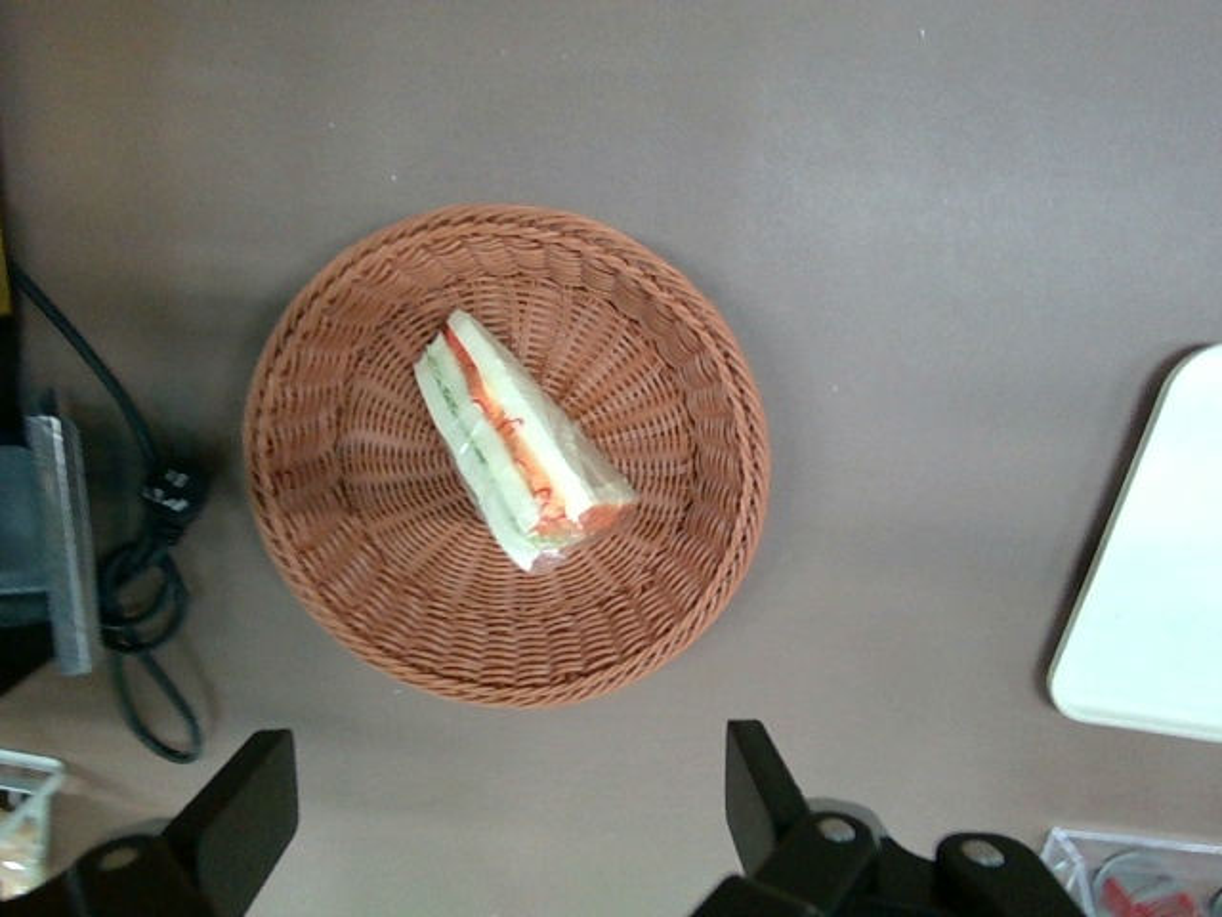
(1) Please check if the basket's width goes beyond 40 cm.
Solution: no
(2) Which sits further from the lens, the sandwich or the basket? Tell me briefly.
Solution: My answer is the basket.
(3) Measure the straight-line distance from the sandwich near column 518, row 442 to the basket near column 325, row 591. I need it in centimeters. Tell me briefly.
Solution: roughly 15.8 cm
